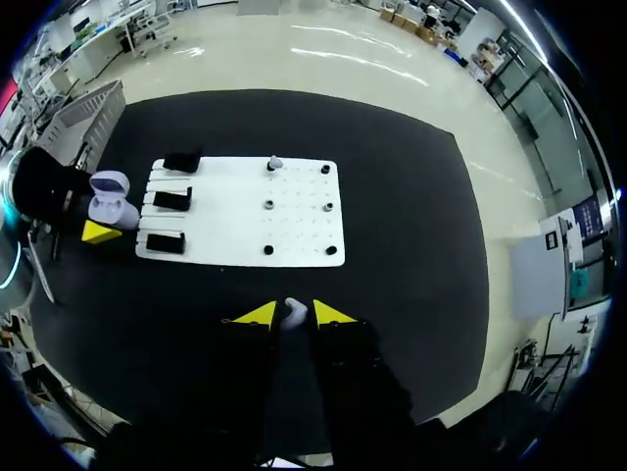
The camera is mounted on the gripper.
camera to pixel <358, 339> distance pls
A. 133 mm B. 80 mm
B

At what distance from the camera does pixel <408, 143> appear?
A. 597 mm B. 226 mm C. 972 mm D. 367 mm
D

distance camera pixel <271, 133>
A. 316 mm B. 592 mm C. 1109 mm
A

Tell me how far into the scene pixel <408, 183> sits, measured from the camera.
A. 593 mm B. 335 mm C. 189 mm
B

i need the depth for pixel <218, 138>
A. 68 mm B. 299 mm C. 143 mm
B

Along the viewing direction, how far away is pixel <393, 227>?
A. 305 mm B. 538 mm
A

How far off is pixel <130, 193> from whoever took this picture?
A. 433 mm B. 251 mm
B

